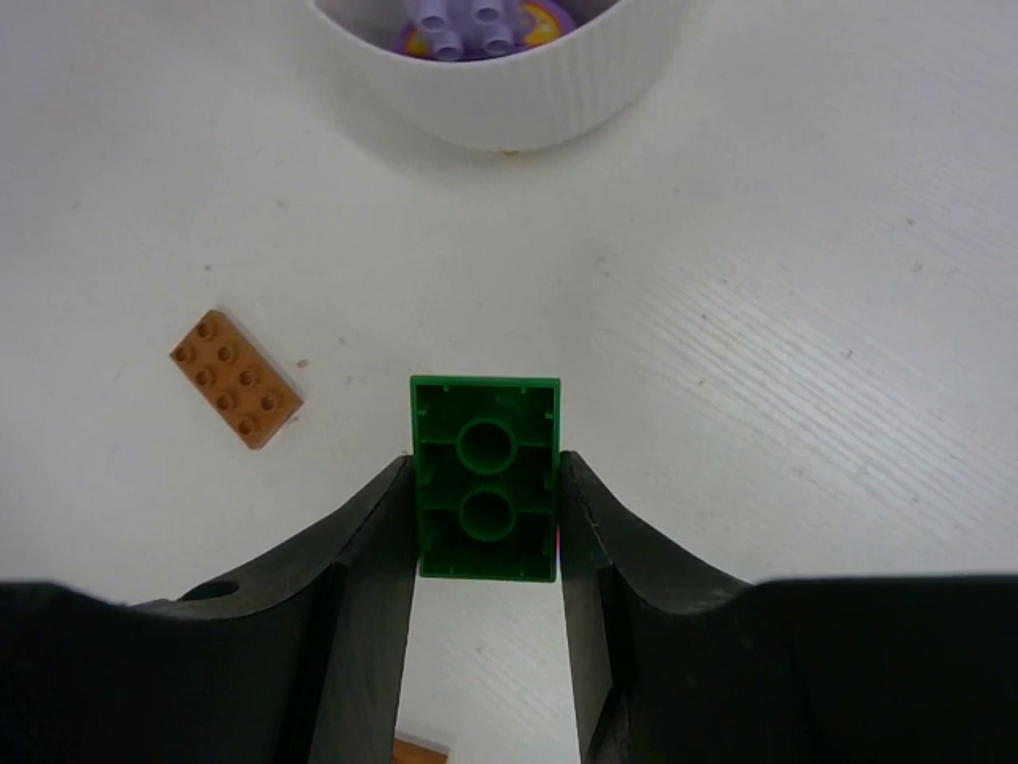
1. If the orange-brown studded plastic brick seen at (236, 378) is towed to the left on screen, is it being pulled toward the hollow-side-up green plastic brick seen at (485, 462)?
no
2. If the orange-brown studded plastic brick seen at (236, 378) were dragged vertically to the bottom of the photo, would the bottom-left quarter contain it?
yes
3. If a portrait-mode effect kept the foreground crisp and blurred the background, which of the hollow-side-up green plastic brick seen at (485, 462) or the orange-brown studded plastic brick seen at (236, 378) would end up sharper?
the hollow-side-up green plastic brick
